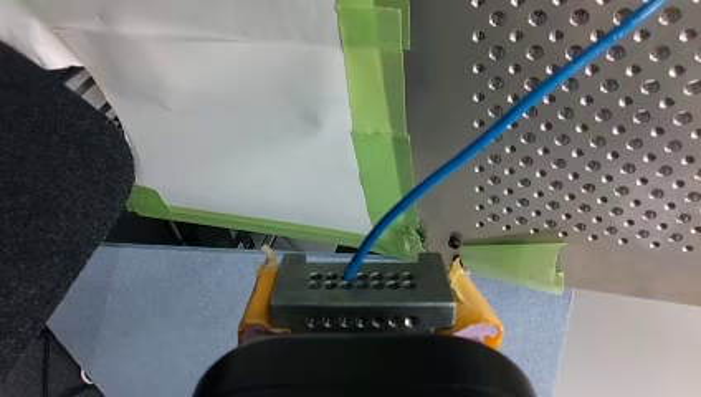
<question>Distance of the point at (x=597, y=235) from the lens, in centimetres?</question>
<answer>The point at (x=597, y=235) sits 36.5 centimetres from the camera.</answer>
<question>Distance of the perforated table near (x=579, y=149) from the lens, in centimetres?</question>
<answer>The perforated table near (x=579, y=149) sits 31.8 centimetres from the camera.</answer>
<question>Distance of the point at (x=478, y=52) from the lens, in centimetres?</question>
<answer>The point at (x=478, y=52) sits 28.4 centimetres from the camera.</answer>
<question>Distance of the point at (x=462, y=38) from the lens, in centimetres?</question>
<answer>The point at (x=462, y=38) sits 28.2 centimetres from the camera.</answer>
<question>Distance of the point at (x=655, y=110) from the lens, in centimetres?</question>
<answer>The point at (x=655, y=110) sits 27.8 centimetres from the camera.</answer>
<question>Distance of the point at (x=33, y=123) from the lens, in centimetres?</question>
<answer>The point at (x=33, y=123) sits 43.1 centimetres from the camera.</answer>
